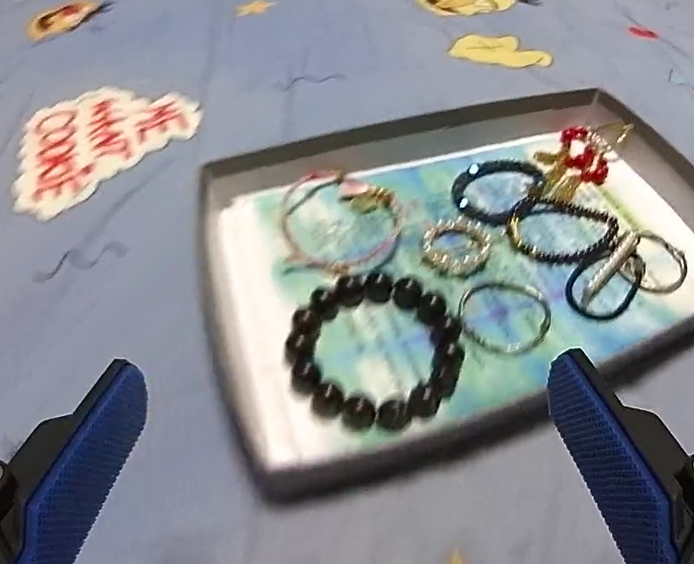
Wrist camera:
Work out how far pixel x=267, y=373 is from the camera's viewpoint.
0.239 meters
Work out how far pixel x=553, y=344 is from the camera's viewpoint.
0.245 meters
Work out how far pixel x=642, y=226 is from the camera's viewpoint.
0.293 meters
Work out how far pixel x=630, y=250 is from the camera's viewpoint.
0.276 meters
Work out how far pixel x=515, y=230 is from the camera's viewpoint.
0.289 meters
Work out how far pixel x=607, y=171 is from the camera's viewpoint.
0.322 meters
